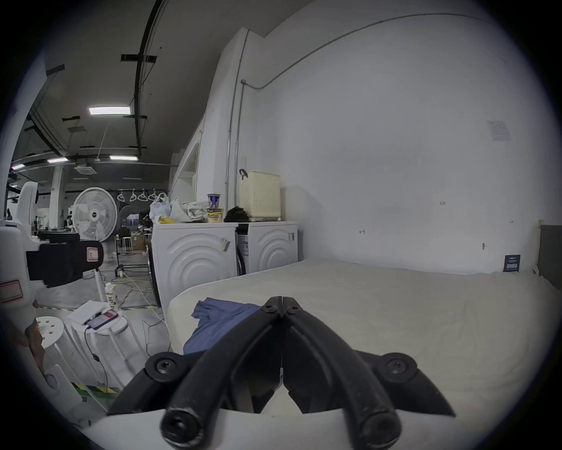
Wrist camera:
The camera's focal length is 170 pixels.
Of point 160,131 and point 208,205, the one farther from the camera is point 160,131.
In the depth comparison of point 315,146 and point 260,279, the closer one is point 260,279.
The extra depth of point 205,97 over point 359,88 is 2.5 m.
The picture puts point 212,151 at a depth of 1.9 m.
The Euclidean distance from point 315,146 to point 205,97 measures 4.4 m.
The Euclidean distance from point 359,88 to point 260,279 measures 1.8 m.
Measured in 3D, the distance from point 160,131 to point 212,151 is 5.6 m.
